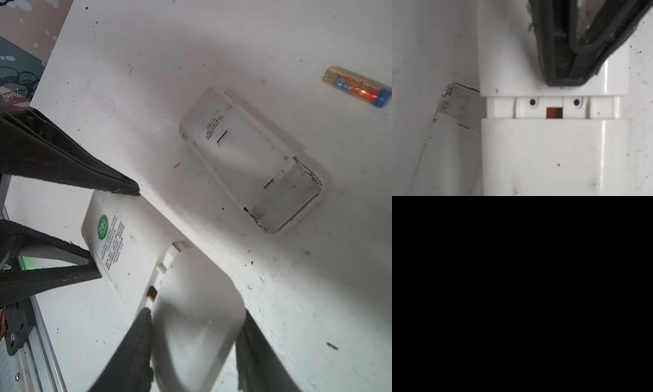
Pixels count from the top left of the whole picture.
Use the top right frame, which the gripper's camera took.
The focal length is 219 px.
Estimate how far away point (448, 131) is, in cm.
15.8
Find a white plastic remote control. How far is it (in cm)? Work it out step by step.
Pixel: (553, 161)
Edges: (482, 159), (626, 159)
Apparent size = 626 − 482 = 144 px
Actual size ≈ 5.3 cm
Distance from the camera = focal length × actual size / apparent size = 219 × 5.3 / 144 = 8.1 cm
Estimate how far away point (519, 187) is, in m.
0.077
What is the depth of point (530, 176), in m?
0.077
